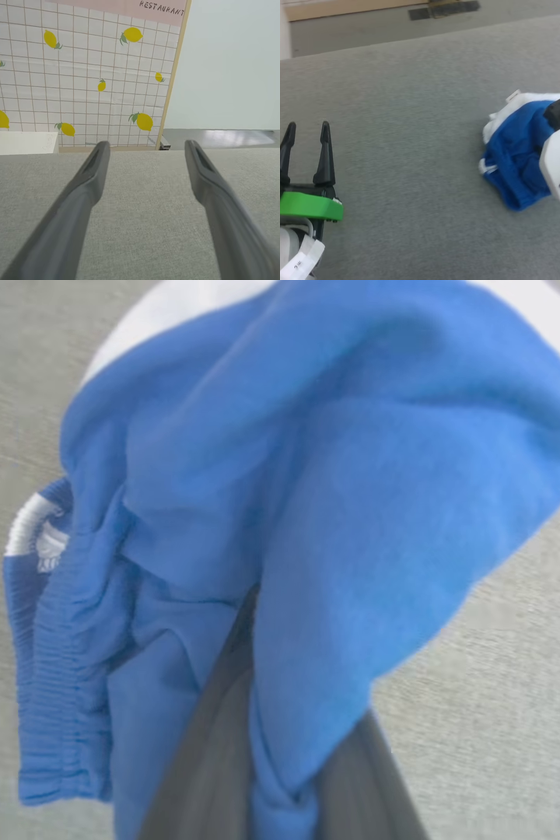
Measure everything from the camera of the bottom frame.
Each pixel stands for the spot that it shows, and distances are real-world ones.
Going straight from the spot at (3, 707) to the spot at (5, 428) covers 0.109 m.
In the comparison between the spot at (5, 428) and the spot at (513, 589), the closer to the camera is the spot at (5, 428).
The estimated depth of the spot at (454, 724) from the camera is 0.169 m.
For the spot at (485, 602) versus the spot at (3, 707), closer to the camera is the spot at (3, 707).
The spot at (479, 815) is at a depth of 0.170 m.
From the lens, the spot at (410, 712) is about 0.166 m away.
